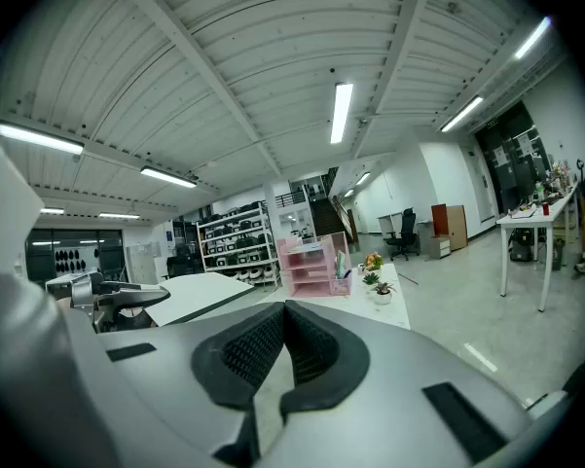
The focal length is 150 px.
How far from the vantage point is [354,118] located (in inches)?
83.68

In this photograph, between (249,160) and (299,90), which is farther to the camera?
(249,160)

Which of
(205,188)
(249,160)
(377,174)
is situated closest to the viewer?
(249,160)

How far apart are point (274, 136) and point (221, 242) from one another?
307.6 cm

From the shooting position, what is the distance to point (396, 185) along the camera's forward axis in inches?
145.18

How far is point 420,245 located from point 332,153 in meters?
3.14

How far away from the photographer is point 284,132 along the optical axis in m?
2.29

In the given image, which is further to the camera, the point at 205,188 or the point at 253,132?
the point at 205,188

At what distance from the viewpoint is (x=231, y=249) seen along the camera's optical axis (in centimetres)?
366.9

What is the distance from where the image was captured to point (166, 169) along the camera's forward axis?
225.9 centimetres

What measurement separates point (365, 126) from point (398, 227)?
2.88 meters

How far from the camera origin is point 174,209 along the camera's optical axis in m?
4.16

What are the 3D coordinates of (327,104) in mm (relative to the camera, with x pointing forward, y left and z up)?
(1767, -557, 1979)

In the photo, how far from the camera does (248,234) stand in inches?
149.47

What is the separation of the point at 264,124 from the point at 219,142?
84.9 centimetres

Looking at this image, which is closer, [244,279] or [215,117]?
[215,117]

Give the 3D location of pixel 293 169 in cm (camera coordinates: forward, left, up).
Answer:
(367.4, -3.2, 170.2)

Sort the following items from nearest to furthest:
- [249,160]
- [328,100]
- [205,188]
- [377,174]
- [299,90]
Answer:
[299,90], [328,100], [249,160], [205,188], [377,174]

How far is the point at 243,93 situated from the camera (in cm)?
133.6

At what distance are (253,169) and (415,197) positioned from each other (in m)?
4.16

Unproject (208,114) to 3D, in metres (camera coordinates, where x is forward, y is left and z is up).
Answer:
(1.478, 1.140, 1.637)

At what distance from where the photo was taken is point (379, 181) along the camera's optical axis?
15.063 feet

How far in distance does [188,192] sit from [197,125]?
2.56 m
